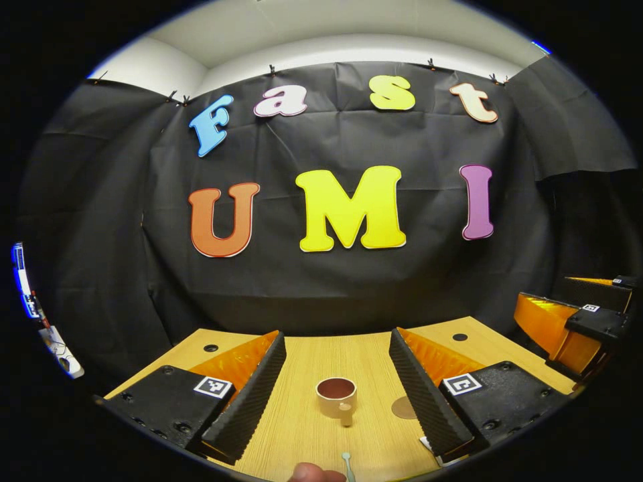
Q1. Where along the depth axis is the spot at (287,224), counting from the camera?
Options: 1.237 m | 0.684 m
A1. 0.684 m

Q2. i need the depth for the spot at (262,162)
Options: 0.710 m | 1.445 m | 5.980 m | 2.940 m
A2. 0.710 m

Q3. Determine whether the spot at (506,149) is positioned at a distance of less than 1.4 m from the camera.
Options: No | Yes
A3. Yes

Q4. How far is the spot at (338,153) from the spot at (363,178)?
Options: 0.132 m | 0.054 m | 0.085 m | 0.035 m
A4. 0.132 m

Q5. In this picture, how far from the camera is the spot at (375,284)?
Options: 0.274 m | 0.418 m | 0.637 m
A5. 0.637 m

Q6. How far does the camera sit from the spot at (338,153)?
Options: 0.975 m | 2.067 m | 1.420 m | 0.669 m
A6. 0.669 m

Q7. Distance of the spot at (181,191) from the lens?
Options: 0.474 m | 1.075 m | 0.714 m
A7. 0.714 m

